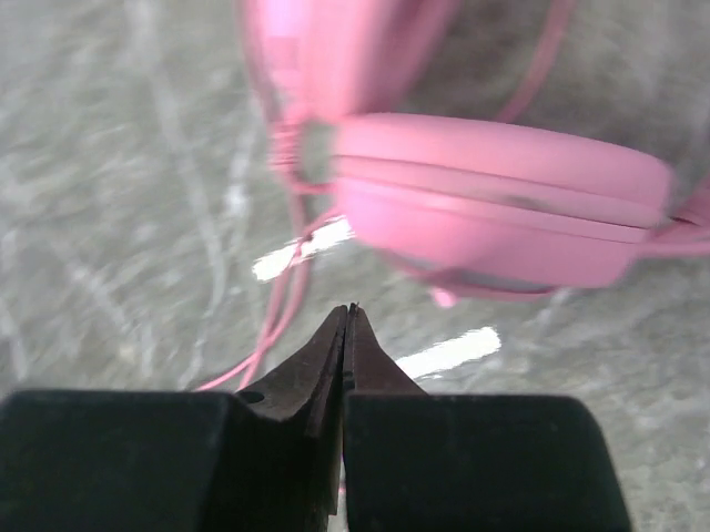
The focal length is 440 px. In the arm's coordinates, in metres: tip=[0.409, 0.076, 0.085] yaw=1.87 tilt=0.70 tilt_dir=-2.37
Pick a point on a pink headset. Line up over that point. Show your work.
Pink headset: pixel (489, 210)
Spot straight below the gripper: (413, 260)
Offset right in the image ~ 0.043 m
Offset up in the image ~ 0.038 m
Image right, in the arm's axes = (cos(yaw), sin(yaw)) = (cos(1.87), sin(1.87)) = (-0.295, 0.956)
Image up, in the arm's axes = (-sin(yaw), cos(yaw)) = (-0.956, -0.295)
Move = offset right * image right + offset up * image up = 0.043 * (-0.295, 0.956) + 0.038 * (-0.956, -0.295) = (-0.049, 0.030) m
Target = tip + move = (0.409, 0.076) + (-0.049, 0.030) = (0.360, 0.106) m
Distance to move = sqrt((-0.049)**2 + 0.030**2) = 0.057 m
Already lined up (within 0.02 m)? 0.057 >= 0.02, so no
